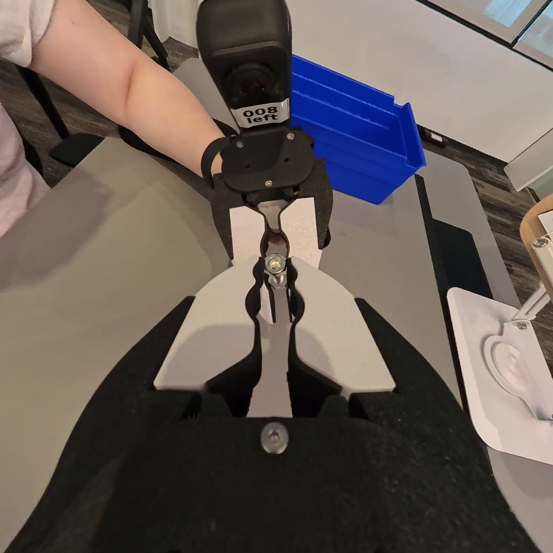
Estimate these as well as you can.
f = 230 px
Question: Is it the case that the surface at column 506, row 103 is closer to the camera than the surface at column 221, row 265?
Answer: no

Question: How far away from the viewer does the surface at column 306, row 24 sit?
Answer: 197.7 cm

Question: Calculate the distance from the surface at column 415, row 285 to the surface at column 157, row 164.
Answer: 44.8 cm

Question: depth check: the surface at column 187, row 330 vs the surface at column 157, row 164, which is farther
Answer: the surface at column 157, row 164

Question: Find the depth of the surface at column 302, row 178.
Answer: 17.2 cm

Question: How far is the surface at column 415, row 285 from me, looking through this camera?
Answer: 37.7 cm

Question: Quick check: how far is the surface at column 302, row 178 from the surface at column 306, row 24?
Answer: 275.9 cm

